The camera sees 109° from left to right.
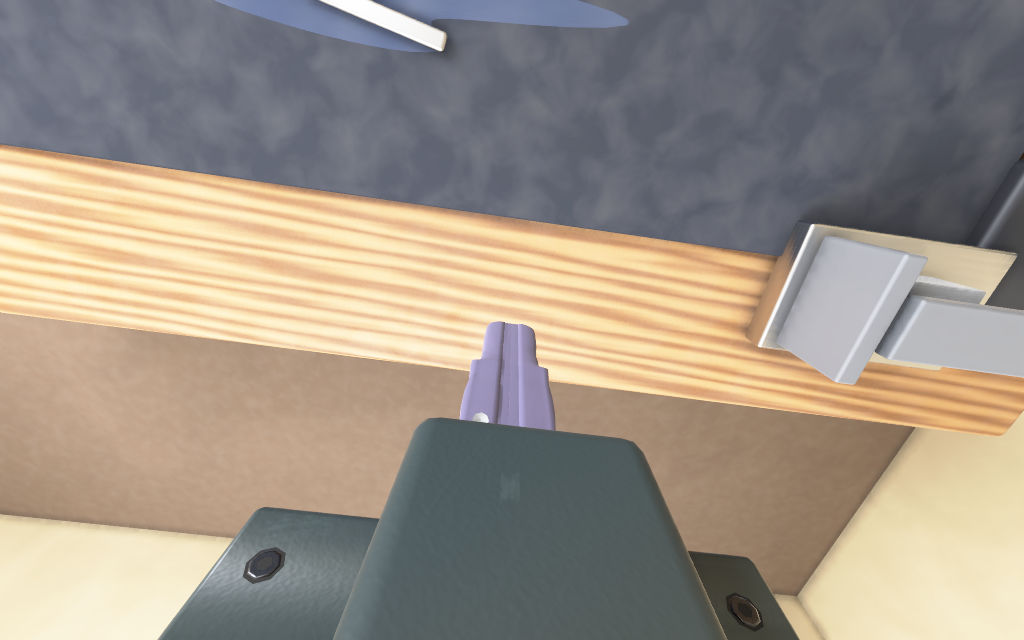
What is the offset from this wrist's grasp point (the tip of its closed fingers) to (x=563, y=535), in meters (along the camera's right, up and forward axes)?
(0.006, -0.012, -0.133)

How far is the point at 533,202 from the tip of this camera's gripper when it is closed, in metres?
0.247

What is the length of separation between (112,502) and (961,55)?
265.3 centimetres

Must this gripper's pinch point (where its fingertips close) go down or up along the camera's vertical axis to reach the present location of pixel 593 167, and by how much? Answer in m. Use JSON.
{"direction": "up", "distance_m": 0.161}

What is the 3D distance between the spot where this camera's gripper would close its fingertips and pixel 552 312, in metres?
0.268

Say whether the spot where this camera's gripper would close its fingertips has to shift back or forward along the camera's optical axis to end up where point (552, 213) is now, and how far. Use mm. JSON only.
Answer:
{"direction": "forward", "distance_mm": 212}

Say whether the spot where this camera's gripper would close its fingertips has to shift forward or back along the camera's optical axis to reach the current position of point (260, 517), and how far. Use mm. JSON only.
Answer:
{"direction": "back", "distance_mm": 113}

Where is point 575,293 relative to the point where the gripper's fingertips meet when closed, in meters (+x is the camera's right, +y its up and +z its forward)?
(0.075, 0.040, 0.253)

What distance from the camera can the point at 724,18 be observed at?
0.316 m

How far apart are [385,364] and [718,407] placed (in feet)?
3.996

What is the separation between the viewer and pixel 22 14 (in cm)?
32.0

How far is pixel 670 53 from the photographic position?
326 millimetres

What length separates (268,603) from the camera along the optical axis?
0.149 feet

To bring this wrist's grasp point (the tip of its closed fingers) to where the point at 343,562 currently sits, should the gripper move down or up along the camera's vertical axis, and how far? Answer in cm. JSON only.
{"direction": "down", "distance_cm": 2.5}

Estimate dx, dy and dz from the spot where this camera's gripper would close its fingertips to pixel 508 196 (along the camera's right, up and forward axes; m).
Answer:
(-0.002, 0.136, 0.206)

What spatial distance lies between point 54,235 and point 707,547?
7.069 ft

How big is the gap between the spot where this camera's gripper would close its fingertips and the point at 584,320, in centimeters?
28.0

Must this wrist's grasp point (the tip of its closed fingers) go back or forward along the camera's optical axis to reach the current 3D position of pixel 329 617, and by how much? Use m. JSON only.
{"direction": "back", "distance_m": 0.123}

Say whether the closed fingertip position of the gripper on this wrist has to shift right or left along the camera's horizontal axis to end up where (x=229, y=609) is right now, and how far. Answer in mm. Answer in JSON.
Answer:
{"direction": "left", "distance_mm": 33}

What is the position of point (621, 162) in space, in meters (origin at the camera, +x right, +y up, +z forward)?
(0.108, 0.156, 0.361)
